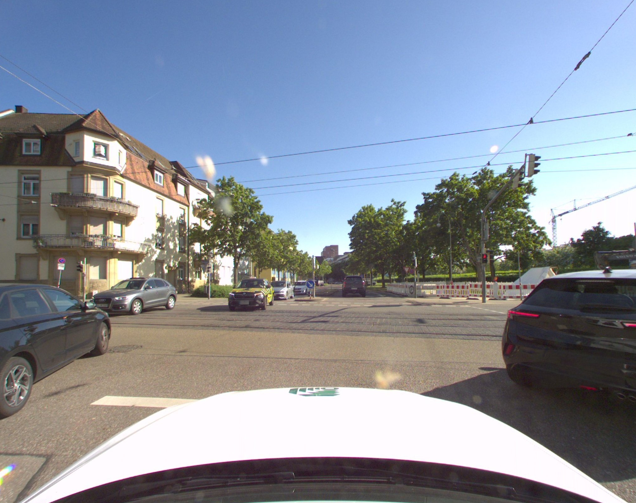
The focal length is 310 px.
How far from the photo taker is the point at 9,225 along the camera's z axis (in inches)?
959

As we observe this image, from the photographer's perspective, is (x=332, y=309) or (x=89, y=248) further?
(x=89, y=248)

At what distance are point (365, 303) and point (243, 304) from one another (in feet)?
24.6

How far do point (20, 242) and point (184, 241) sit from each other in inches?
609

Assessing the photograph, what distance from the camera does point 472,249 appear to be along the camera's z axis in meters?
33.0

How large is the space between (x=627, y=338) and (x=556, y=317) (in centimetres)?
54

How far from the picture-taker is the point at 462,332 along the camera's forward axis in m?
7.70

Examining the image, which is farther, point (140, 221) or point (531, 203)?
point (531, 203)

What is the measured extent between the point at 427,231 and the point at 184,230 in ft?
96.1

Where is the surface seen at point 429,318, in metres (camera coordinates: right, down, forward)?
(3.87, 2.33, 10.74)

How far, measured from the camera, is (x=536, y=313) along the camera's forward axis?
11.1 feet

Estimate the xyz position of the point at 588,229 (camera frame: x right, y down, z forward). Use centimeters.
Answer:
(2888, -224, 3381)

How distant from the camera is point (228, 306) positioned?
53.9ft

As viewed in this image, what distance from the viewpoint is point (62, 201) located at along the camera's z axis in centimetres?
2405

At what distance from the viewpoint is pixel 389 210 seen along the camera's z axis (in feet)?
143

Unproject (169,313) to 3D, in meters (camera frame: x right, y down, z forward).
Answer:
(-6.65, 2.75, 13.22)

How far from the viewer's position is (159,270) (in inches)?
1290

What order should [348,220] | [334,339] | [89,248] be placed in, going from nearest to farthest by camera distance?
[334,339], [89,248], [348,220]

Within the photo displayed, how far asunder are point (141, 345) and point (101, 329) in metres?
1.09

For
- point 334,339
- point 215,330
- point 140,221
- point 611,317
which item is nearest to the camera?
point 611,317

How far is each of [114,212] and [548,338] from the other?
3049 centimetres

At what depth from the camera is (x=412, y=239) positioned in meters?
36.4

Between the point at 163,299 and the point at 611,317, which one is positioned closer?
the point at 611,317
